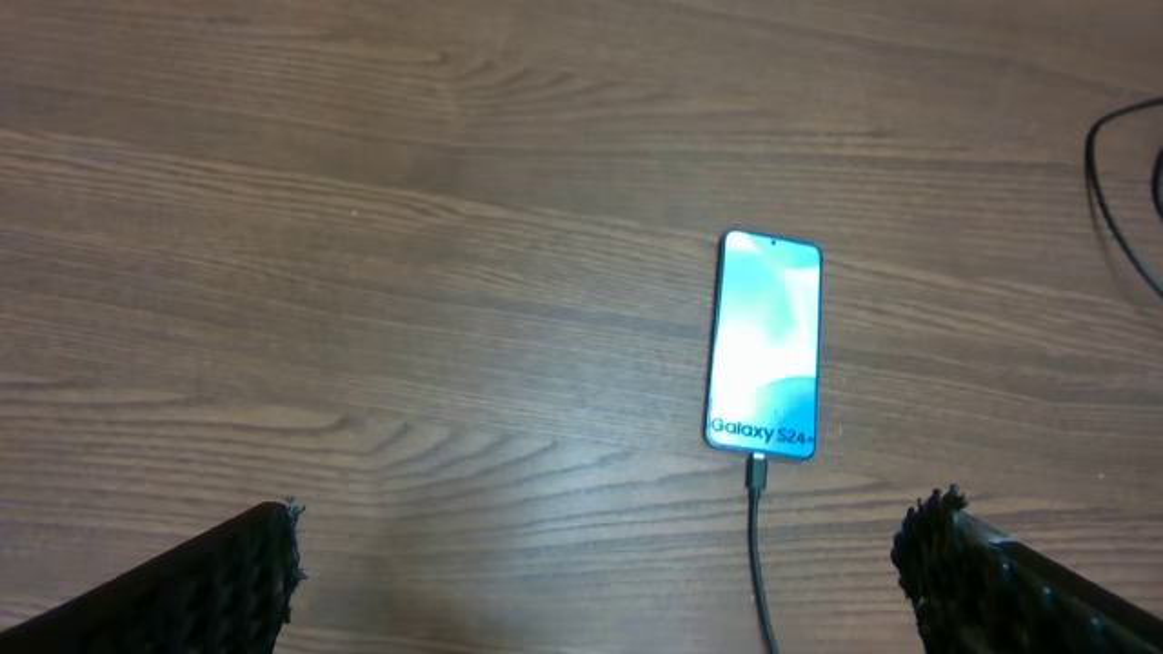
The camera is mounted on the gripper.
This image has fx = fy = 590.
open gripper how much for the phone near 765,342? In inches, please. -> 3.0in.
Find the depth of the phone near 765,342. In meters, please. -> 0.412m.
